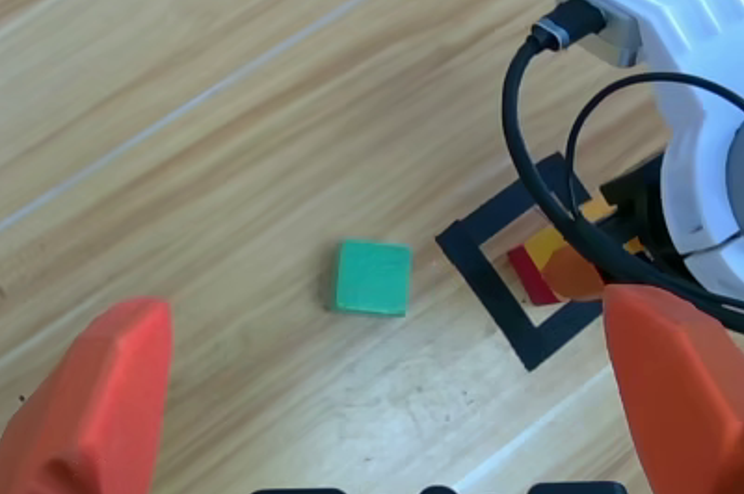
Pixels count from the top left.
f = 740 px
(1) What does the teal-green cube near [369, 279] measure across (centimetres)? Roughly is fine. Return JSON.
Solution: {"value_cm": 4}
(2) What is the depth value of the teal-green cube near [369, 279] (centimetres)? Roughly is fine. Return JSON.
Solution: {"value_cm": 41}
